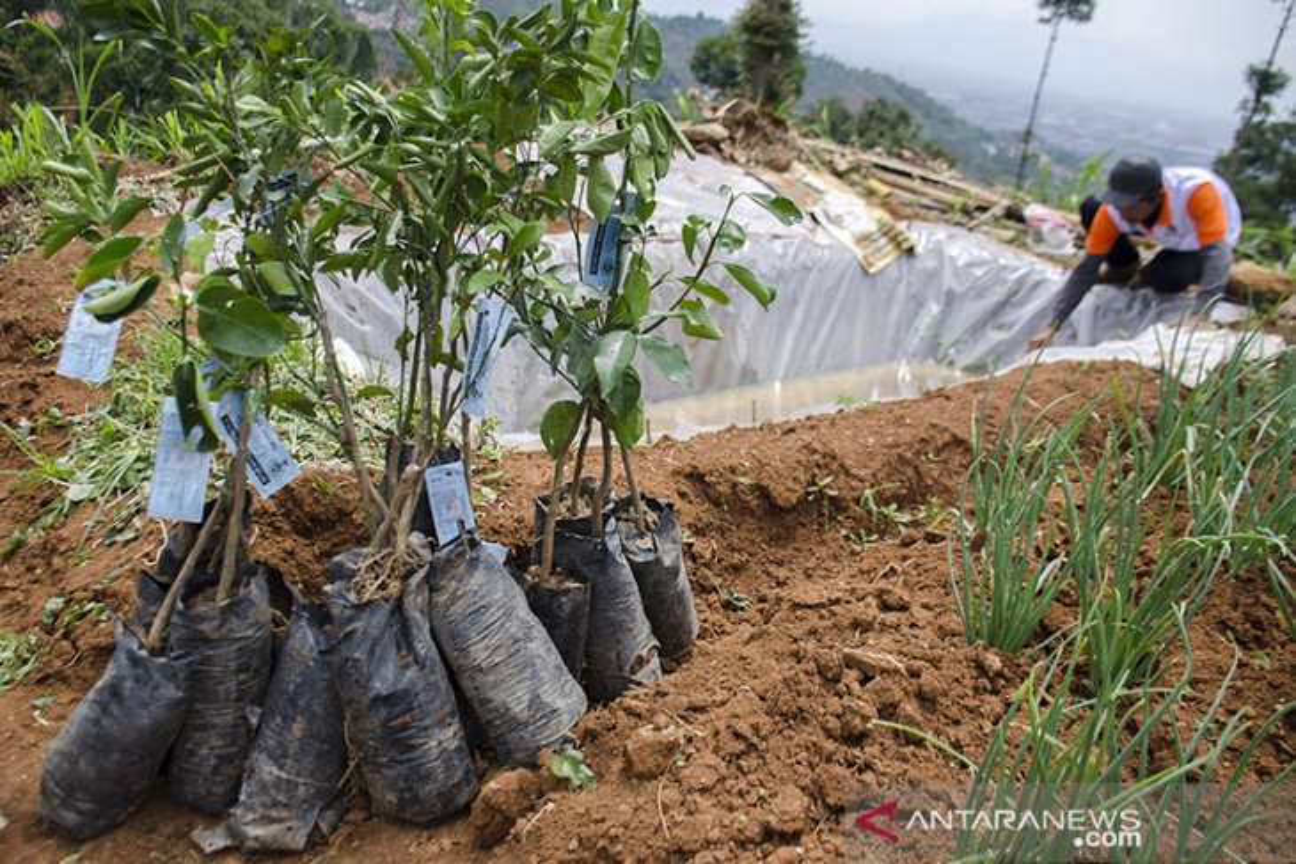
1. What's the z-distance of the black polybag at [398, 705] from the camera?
36.0 inches
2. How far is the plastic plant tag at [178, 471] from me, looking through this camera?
34.9 inches
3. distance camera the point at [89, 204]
33.2 inches
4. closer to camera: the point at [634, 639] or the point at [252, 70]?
the point at [252, 70]
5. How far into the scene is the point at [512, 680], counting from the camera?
38.1 inches
